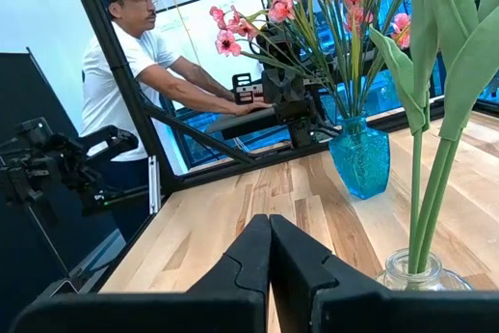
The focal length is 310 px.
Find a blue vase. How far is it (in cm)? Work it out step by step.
Location: (358, 148)
Opposite edges: (359, 117), (359, 197)
Apparent size = 197 - 117 = 80 px
Actual size ≈ 12.1 cm
Distance from the camera = focal length × actual size / apparent size = 310 × 12.1 / 80 = 46.9 cm
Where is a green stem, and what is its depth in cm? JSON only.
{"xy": [444, 145], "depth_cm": 15.5}
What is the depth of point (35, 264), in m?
2.11
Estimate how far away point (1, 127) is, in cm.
214.6
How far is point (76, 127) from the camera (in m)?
2.89
